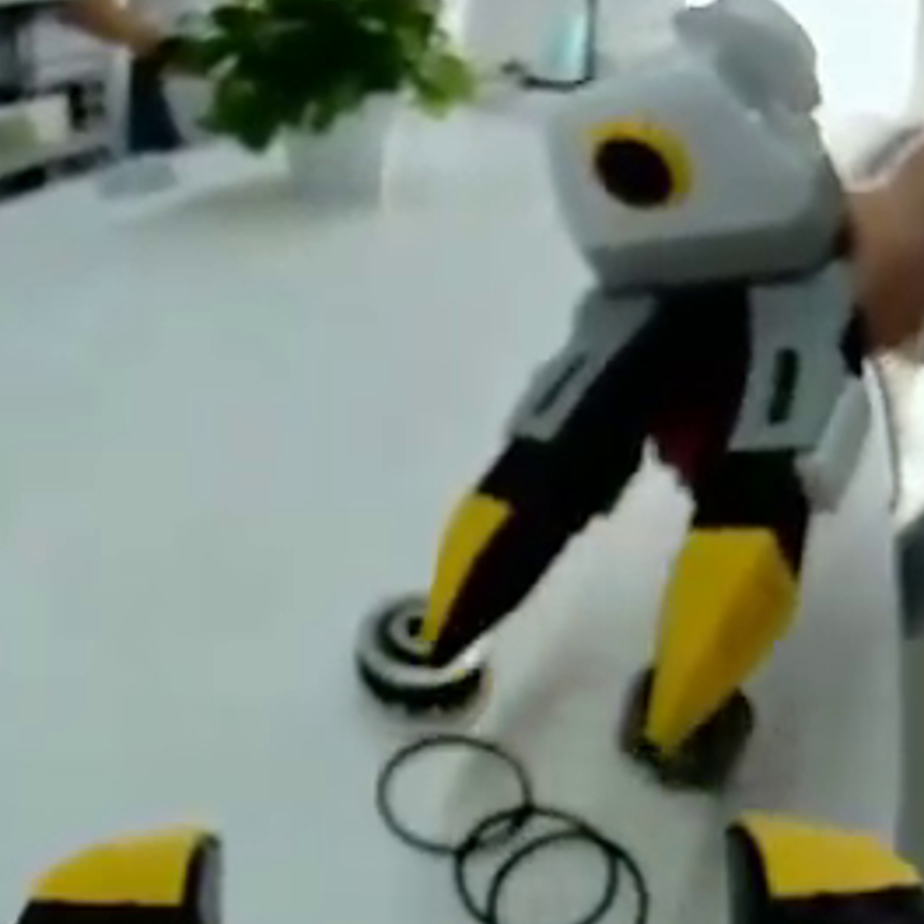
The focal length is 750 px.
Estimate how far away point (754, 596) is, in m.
0.15
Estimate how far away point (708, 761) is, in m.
0.20
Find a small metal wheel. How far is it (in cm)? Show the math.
Location: (393, 666)
Endpoints: (369, 617), (460, 709)
Size in the image = sqrt((460 - 369)^2 + (709 - 617)^2) = 129 px
True size ≈ 4.2 cm
Depth = focal length * true size / size in the image = 750 * 4.2 / 129 = 24.4 cm
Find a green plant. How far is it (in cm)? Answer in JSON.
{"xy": [292, 54], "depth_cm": 70.0}
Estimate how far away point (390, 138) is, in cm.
81.4
